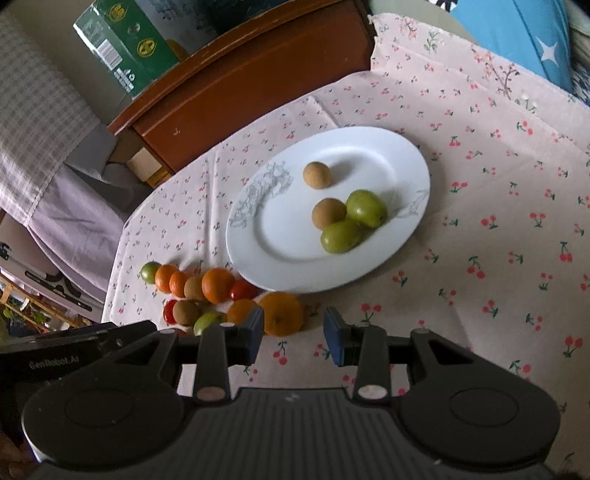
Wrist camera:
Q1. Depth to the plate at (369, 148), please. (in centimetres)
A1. Somewhere near 25.8 cm.

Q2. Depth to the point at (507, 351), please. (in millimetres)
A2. About 114 mm from the camera.

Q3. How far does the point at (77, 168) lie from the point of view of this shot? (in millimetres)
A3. About 480 mm from the camera.

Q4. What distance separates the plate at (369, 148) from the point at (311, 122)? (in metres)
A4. Around 0.132 m, point to point.

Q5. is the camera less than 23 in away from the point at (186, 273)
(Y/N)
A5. Y

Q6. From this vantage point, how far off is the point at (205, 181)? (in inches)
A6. It's roughly 15.6 in from the lens.

